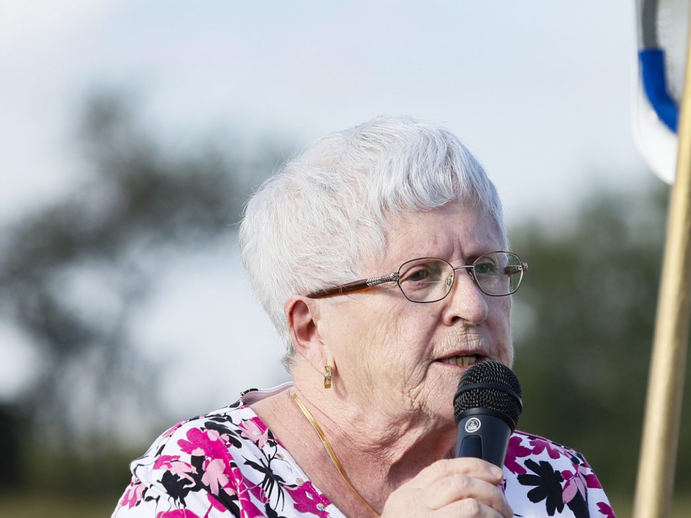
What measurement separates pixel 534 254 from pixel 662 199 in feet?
11.4

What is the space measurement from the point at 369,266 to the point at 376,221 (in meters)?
0.07

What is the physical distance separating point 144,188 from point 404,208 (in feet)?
215

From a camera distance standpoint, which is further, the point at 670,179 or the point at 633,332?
the point at 633,332

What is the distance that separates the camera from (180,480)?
12.9 ft

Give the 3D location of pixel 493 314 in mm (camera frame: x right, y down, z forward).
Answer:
(231, 87, 4235)

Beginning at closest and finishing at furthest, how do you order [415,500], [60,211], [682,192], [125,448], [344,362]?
1. [415,500]
2. [344,362]
3. [682,192]
4. [125,448]
5. [60,211]

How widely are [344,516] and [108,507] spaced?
53.0 metres

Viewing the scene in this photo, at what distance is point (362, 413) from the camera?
14.3ft

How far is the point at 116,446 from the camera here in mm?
57482

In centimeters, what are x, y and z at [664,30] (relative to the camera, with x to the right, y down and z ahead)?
(70, -50, 600)

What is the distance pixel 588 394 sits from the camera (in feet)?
203

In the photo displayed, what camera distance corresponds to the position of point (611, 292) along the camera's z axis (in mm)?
65238

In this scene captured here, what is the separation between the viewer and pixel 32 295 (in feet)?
213

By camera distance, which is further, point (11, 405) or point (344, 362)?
point (11, 405)

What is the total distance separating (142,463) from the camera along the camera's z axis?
406 centimetres

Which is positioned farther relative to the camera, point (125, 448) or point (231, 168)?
point (231, 168)

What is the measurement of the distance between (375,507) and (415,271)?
412mm

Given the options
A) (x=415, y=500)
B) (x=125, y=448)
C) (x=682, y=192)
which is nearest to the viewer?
(x=415, y=500)

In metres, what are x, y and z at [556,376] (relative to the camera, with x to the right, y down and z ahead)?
(4.84, 2.70, 62.27)

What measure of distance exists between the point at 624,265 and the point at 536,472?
6144cm

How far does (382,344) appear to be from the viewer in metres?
4.24

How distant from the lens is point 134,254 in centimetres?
6826
